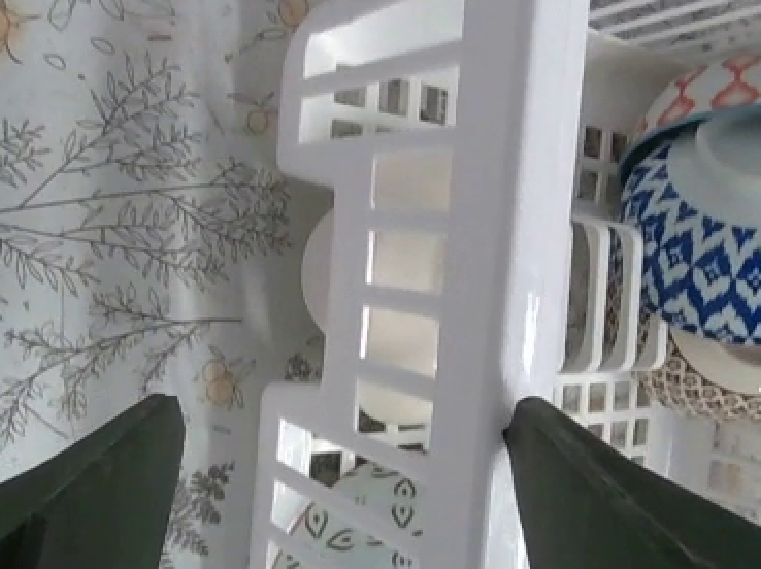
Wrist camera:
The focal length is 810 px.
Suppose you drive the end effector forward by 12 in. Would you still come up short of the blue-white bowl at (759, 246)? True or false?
False
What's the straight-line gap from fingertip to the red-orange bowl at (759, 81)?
I estimate 9.6 in.
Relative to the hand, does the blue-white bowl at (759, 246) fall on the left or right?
Should be right.
